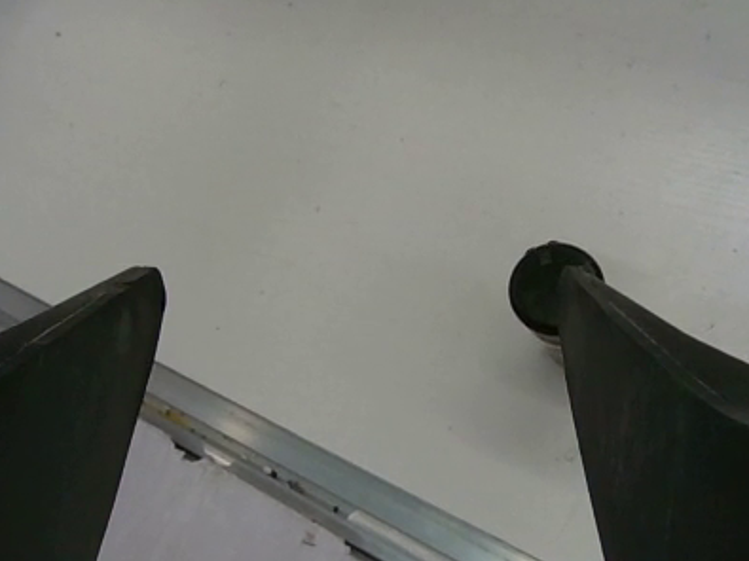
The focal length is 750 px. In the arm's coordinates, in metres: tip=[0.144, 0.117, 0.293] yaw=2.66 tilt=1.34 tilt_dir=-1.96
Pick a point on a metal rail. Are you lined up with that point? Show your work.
Metal rail: pixel (351, 512)
Where the gripper would land if lowered straight down: (564, 443)
Error right in the picture: about -0.122 m
Error up in the picture: about -0.034 m
Picture right, in the arm's axes = (cos(yaw), sin(yaw)) = (cos(2.66), sin(2.66)) = (-0.886, 0.463)
Picture up, in the arm's axes = (-sin(yaw), cos(yaw)) = (-0.463, -0.886)
Move = error right * picture right + error up * picture up = -0.122 * (-0.886, 0.463) + (-0.034) * (-0.463, -0.886) = (0.124, -0.026) m
Goal = tip + move = (0.144, 0.117) + (0.124, -0.026) = (0.268, 0.091) m
Length of the move = sqrt(0.124^2 + (-0.026)^2) = 0.127 m
Lined up (within 0.02 m)? 0.127 >= 0.02, so no
